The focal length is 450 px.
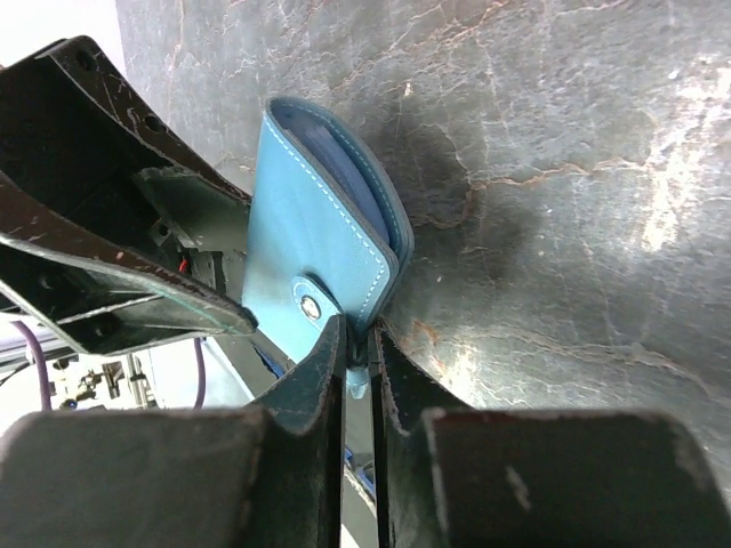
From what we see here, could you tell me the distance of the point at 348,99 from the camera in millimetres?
183

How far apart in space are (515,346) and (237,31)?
0.777 feet

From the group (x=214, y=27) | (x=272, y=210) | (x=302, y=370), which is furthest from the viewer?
(x=214, y=27)

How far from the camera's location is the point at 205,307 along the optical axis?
0.529 ft

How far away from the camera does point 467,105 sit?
0.135m

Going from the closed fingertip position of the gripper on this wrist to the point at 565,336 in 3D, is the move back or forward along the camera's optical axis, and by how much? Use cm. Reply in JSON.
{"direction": "back", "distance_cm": 2.6}

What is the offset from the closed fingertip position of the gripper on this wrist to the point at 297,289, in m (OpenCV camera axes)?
(-0.021, -0.013, 0.011)

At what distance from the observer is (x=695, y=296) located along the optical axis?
0.095 m

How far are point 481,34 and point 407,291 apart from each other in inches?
3.64

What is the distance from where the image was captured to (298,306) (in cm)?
16.6

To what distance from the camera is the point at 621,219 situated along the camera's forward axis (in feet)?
0.344

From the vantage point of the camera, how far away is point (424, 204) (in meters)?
0.159

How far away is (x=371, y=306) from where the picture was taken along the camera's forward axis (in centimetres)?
13.1

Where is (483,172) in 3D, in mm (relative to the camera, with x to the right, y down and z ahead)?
(36, -31, 135)

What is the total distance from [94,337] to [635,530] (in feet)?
0.677

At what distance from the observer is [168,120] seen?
0.426 m

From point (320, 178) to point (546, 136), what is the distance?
0.203 ft

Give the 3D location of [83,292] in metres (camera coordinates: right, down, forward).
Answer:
(-0.114, 0.007, 0.181)

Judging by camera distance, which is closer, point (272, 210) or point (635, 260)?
point (635, 260)

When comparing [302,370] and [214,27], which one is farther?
[214,27]

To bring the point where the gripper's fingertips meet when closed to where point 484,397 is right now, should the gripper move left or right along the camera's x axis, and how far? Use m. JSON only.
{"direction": "right", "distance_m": 0.044}

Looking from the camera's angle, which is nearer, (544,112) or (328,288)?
(544,112)

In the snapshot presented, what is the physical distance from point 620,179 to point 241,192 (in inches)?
5.69

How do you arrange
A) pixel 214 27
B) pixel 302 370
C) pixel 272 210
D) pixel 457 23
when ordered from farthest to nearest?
pixel 214 27, pixel 272 210, pixel 457 23, pixel 302 370

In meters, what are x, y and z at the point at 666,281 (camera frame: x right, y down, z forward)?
(0.068, 0.001, 0.099)

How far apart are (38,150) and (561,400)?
0.205 meters

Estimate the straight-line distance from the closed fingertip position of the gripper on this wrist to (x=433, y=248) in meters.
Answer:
0.040
